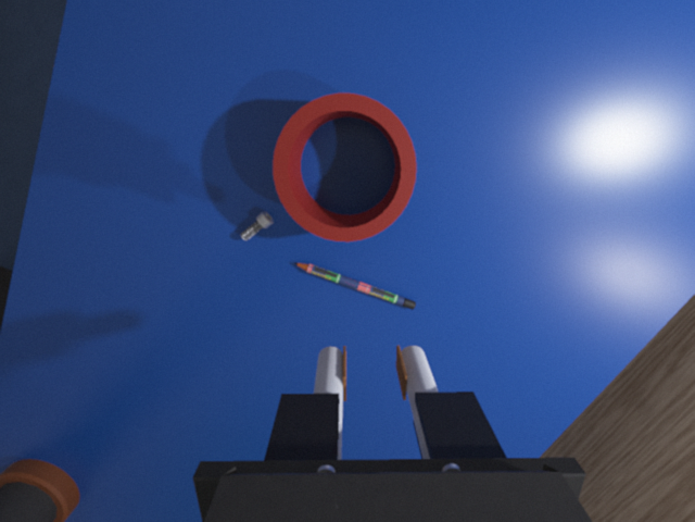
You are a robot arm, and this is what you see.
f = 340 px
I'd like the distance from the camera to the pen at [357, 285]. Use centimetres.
Approx. 29.8 cm
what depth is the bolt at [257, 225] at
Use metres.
Approx. 0.283 m
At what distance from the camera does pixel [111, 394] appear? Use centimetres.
Approx. 35.8 cm
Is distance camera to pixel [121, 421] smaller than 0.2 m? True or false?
False
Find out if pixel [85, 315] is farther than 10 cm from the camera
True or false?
True
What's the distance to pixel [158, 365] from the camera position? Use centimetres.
Approx. 34.4 cm
